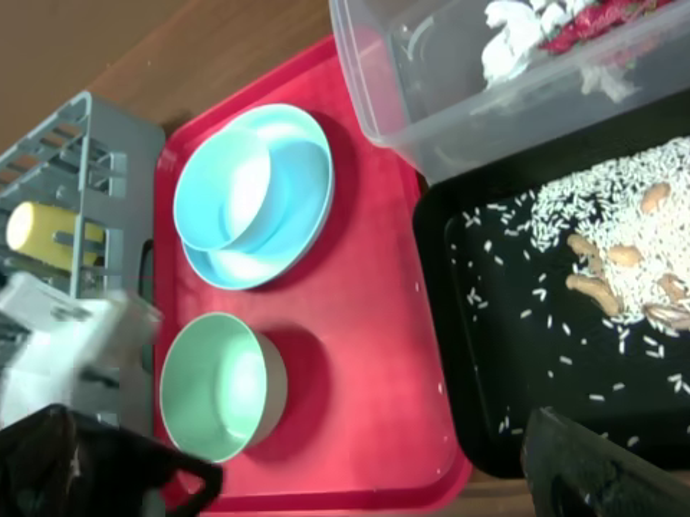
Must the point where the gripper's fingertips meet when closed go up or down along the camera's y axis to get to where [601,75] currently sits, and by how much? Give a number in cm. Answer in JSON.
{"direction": "up", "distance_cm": 13.0}

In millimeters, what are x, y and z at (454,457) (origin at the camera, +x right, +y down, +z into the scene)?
(72, 132, 316)

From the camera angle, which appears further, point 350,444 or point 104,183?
point 104,183

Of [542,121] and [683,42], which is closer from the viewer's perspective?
[683,42]

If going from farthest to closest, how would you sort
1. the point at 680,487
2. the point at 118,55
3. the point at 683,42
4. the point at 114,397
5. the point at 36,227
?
1. the point at 118,55
2. the point at 36,227
3. the point at 114,397
4. the point at 683,42
5. the point at 680,487

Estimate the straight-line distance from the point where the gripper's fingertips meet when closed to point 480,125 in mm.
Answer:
232

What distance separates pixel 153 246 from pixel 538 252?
0.384m

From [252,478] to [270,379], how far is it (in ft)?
0.318

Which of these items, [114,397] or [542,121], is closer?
[542,121]

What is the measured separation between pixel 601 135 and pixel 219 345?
0.329m

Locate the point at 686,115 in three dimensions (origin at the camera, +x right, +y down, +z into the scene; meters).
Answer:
(0.196, -0.083, 0.287)

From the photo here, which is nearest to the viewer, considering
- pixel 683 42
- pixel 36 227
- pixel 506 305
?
pixel 683 42

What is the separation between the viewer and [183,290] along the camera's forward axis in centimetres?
48.0

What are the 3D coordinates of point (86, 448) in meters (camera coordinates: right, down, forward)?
(-0.102, 0.075, 0.174)

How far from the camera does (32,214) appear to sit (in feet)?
1.557

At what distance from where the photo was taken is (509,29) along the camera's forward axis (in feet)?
1.123

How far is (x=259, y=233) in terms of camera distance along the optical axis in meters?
0.410

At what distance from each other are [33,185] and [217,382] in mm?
401

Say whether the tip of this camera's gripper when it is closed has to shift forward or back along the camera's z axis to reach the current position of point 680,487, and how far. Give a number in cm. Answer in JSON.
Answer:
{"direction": "back", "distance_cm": 2.7}

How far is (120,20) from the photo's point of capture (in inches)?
24.60

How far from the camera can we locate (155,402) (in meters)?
0.444

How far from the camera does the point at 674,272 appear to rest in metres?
0.284

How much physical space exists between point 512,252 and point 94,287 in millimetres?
376

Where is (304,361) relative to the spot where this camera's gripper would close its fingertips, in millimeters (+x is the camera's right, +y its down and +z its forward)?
(-26, 52, 296)

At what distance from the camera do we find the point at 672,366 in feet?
0.904

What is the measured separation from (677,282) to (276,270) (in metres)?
0.280

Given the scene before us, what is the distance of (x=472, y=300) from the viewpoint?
1.100 ft
